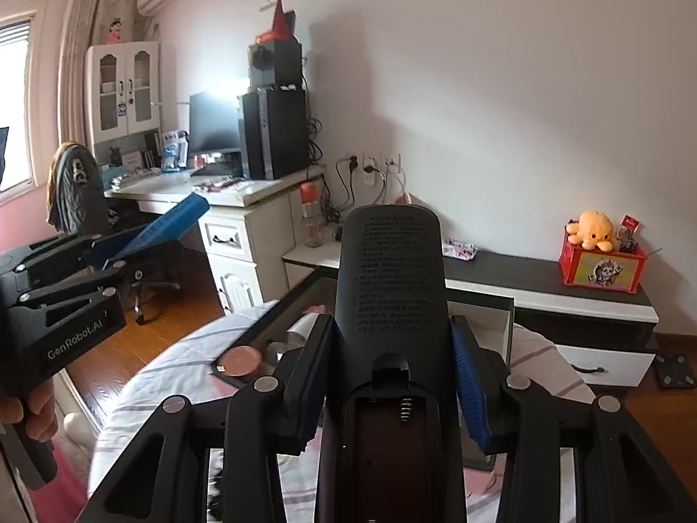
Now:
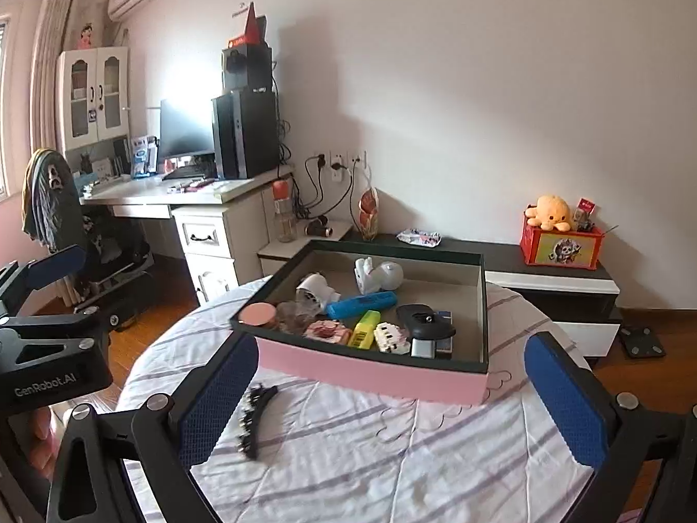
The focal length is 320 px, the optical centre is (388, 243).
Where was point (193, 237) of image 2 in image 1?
[216, 239]
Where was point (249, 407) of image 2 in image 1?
[223, 463]
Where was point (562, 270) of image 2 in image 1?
[601, 293]
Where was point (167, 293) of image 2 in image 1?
[194, 286]
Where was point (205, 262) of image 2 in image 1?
[227, 264]
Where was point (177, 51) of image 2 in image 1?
[207, 46]
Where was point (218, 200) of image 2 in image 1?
[240, 203]
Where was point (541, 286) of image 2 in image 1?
[577, 310]
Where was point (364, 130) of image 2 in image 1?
[399, 132]
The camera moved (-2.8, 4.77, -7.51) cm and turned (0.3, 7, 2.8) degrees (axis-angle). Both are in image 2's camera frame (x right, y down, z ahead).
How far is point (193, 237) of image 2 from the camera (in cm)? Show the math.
Match in image 1: (216, 239)
Lens distortion: too large to triangulate
Depth ≈ 110.8 cm
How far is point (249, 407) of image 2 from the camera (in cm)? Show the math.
Match in image 1: (223, 463)
Lens distortion: too large to triangulate
Depth ≈ 26.9 cm
